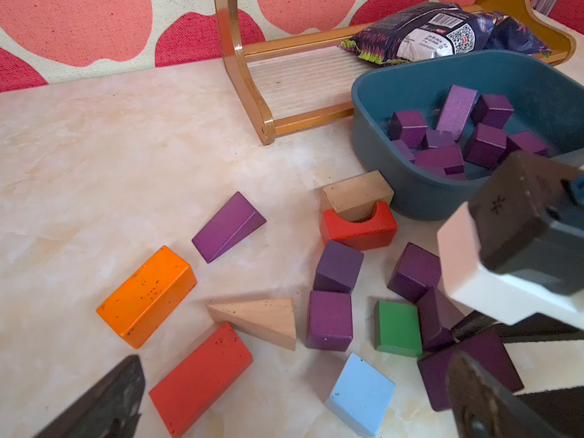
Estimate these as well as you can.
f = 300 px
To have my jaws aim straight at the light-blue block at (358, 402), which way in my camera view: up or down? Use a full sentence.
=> In image space, the end effector points at the light-blue block at (358, 402) after moving down.
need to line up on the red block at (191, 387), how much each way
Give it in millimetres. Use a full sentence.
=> To point right at the red block at (191, 387), I need to shift 63 mm to the left and 97 mm down.
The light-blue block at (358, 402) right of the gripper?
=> yes
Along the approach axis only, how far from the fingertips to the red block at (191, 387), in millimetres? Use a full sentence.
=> Along the gripper's pointing direction, the red block at (191, 387) lies ahead of the fingertips by 55 mm.
